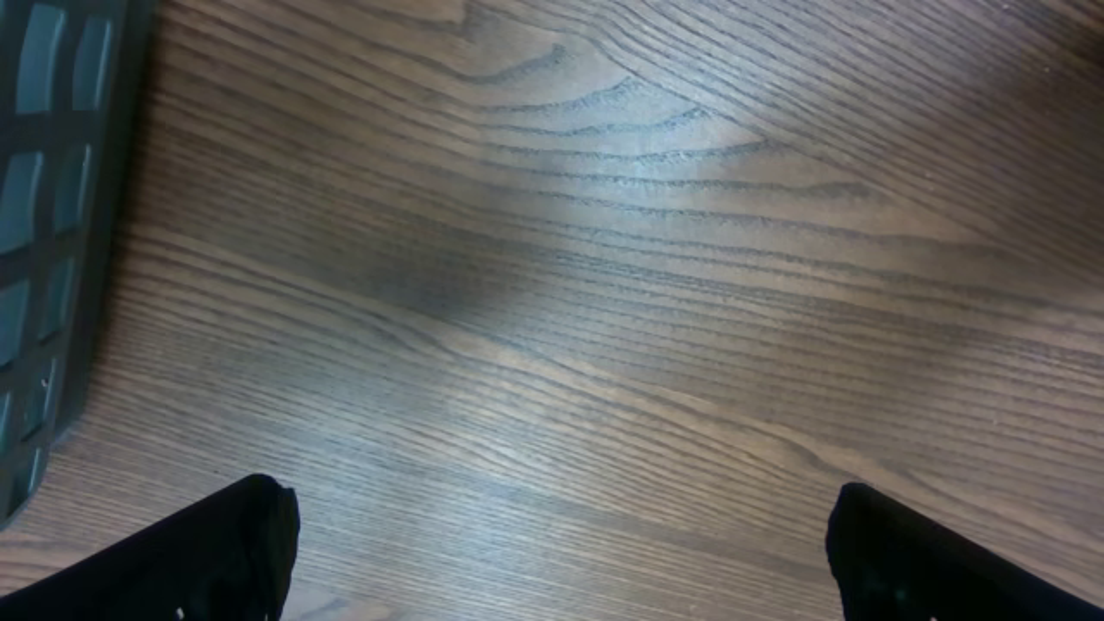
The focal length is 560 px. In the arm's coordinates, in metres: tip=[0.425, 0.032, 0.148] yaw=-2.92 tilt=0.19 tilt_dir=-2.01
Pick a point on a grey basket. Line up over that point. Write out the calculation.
Grey basket: pixel (71, 40)
Where the gripper would land: (508, 282)
Gap right in the picture ~ -0.115 m
Gap up in the picture ~ 0.083 m
Picture right, in the arm's axes = (cos(yaw), sin(yaw)) = (cos(-2.92), sin(-2.92)) = (-0.976, -0.220)
Picture up, in the arm's axes = (-sin(yaw), cos(yaw)) = (0.220, -0.976)
Move = gap right * picture right + gap up * picture up = -0.115 * (-0.976, -0.220) + 0.083 * (0.220, -0.976) = (0.131, -0.056) m
Target = tip + move = (0.425, 0.032) + (0.131, -0.056) = (0.556, -0.024) m
Distance to move = sqrt(0.131**2 + (-0.056)**2) = 0.142 m
Already lined up (within 0.02 m)? 0.142 >= 0.02, so no
